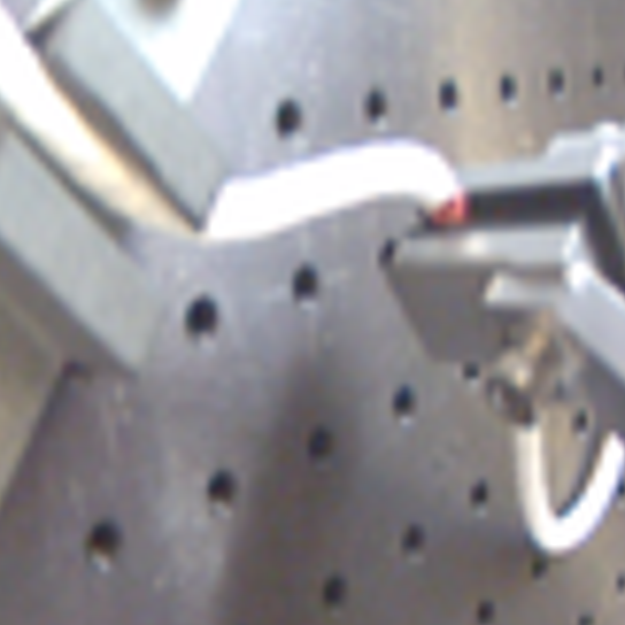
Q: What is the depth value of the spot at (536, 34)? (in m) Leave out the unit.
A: 0.210
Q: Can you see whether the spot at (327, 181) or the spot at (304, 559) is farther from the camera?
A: spot at (304, 559)
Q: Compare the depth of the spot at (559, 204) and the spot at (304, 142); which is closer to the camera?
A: spot at (559, 204)
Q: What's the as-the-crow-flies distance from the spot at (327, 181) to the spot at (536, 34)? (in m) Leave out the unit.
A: 0.113
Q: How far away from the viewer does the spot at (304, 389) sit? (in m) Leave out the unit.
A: 0.159
